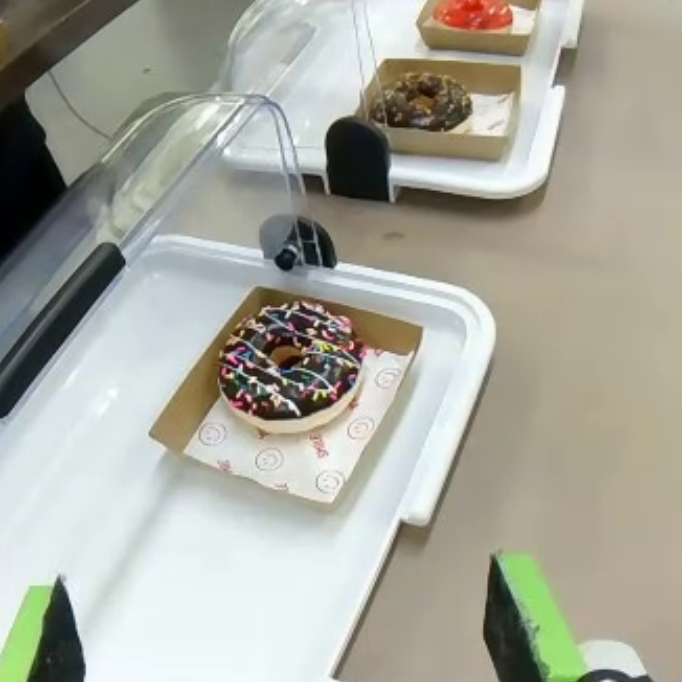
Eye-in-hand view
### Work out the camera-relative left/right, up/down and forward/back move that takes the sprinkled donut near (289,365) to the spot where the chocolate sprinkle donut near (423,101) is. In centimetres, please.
right 13.2 centimetres; up 24.0 centimetres; forward 18.5 centimetres

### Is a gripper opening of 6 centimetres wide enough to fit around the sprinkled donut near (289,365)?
no

